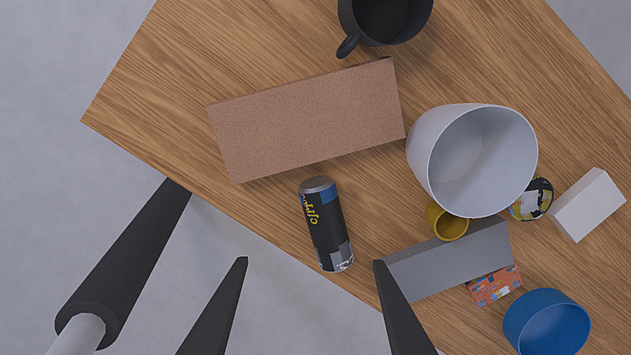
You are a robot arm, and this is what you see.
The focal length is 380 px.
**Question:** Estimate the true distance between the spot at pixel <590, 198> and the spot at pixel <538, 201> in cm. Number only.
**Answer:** 7

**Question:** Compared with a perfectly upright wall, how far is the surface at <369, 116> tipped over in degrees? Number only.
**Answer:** 90

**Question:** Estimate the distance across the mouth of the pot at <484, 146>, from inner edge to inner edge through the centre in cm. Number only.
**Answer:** 14

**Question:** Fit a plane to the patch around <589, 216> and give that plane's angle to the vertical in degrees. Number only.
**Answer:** 90

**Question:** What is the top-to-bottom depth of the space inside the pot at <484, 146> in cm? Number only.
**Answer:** 10

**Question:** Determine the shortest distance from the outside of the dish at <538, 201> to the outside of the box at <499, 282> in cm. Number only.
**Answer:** 7

